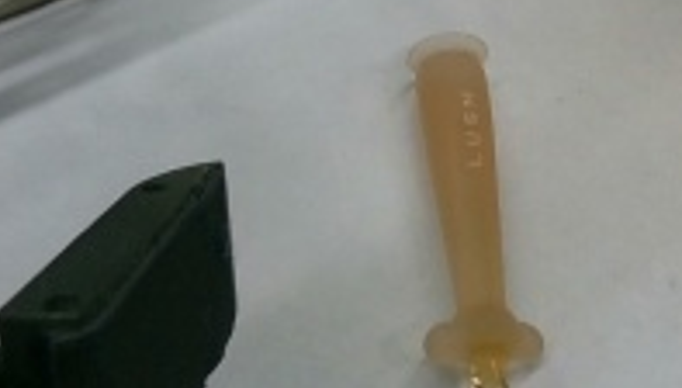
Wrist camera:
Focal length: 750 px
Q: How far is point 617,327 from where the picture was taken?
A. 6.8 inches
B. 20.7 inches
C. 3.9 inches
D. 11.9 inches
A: A
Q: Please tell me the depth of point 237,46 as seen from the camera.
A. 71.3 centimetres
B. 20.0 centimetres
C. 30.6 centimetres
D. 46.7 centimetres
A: B
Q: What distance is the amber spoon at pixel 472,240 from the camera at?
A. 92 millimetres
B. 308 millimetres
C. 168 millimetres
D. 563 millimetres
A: C
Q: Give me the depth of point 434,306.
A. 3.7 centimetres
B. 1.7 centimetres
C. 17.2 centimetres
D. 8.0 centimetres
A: C
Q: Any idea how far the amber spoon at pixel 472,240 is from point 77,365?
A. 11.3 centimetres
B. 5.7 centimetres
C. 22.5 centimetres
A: A
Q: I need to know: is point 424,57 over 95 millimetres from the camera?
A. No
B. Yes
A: B
